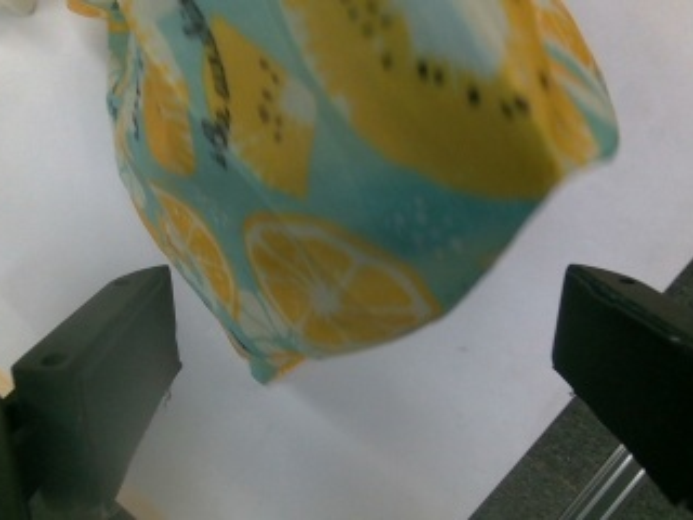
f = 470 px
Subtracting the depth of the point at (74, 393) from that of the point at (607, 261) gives 25.4cm.
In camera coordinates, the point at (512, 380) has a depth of 31.2cm.
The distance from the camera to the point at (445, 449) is 30.8cm.
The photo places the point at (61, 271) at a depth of 28.8cm.
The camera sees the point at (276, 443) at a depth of 29.9cm.
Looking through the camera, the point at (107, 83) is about 26.1cm away.
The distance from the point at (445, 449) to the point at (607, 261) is 16.3cm.
